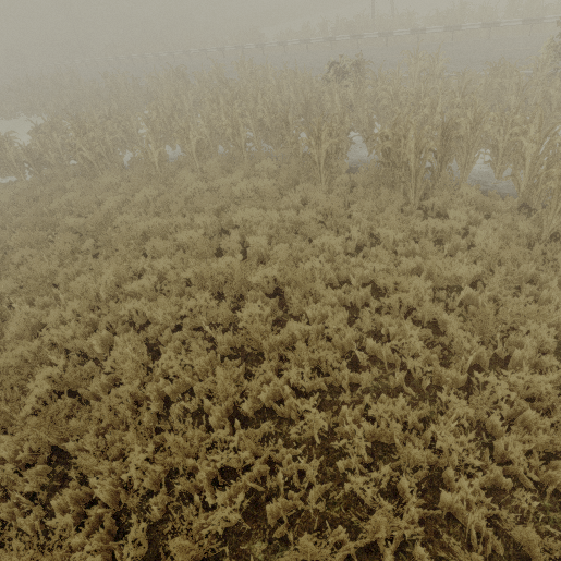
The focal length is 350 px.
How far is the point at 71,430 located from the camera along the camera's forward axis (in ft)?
18.0

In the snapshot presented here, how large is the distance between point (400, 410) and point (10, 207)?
1284 centimetres

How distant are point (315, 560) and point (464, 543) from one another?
5.12 feet

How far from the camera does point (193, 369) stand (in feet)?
18.4

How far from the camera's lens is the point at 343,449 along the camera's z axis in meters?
4.53

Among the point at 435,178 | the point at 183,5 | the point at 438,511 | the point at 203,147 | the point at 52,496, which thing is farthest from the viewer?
the point at 183,5

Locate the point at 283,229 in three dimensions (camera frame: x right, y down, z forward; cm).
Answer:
(9, -115, 771)

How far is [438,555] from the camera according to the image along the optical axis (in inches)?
141

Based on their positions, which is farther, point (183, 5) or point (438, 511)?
point (183, 5)

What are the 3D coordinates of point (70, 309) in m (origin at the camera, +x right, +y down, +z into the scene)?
(-4.03, 0.55, 6.94)

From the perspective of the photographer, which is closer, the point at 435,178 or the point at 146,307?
the point at 146,307

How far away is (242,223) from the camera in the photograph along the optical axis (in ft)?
27.5

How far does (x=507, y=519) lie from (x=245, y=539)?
109 inches

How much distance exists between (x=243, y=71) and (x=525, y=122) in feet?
45.3

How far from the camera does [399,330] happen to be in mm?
5451

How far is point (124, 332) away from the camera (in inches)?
264

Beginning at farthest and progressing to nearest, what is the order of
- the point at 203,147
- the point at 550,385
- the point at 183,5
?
the point at 183,5, the point at 203,147, the point at 550,385

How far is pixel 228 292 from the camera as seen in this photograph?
7021 millimetres

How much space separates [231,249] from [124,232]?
2.93 m

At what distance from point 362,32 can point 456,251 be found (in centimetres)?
2424

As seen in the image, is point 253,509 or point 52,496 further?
point 52,496

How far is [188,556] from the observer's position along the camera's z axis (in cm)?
374

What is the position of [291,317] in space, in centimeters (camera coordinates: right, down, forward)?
(21, 66, 638)
